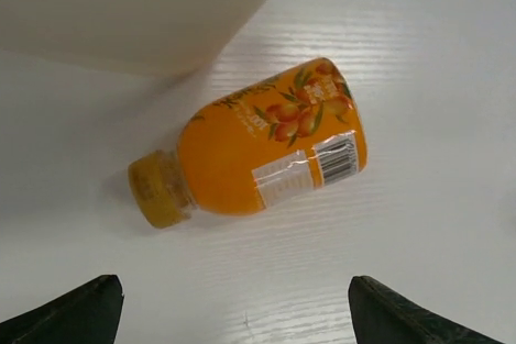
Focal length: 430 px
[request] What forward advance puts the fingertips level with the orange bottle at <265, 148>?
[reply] Estimated 7.3 centimeters.
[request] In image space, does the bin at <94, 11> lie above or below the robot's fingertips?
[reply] The bin at <94, 11> appears above the robot's fingertips in the image.
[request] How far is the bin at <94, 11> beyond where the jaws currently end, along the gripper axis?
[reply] About 14.9 centimeters, forward only.
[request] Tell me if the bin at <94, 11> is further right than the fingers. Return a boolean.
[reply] false
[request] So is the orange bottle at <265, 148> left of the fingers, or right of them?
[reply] Hmm, right.
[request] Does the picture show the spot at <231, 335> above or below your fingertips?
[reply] In the picture, the spot at <231, 335> is below the fingertips.
